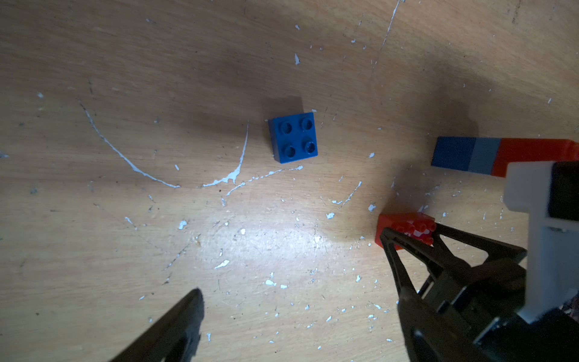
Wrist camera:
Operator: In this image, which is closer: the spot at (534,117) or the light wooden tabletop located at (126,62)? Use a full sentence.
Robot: The light wooden tabletop located at (126,62) is nearer the lens.
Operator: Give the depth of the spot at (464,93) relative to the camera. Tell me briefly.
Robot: The camera is 23.4 centimeters from the spot at (464,93).
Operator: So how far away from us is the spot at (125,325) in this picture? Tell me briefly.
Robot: The depth is 15.9 centimeters.
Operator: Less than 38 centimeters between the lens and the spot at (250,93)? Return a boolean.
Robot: True
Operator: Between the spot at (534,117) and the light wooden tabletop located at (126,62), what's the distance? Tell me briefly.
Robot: roughly 48.3 centimeters
